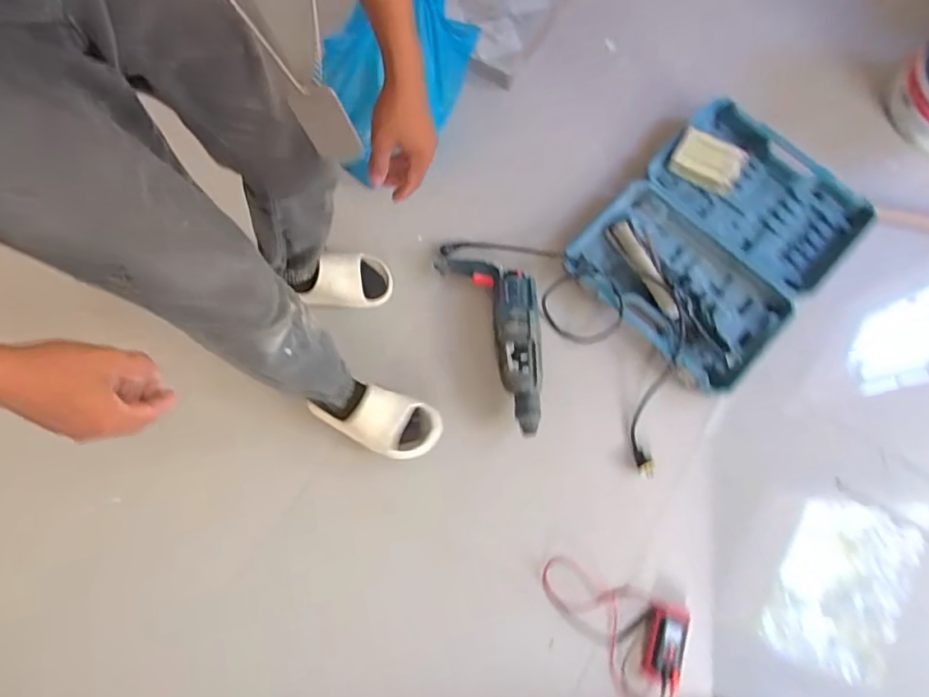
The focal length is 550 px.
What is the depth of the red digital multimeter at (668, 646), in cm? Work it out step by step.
Edges: (673, 604), (659, 684)
Actual size ≈ 14.1 cm
Apparent size = √((673 - 659)² + (684 - 604)²) = 81 px
Distance = focal length × actual size / apparent size = 550 × 14.1 / 81 = 95.7 cm
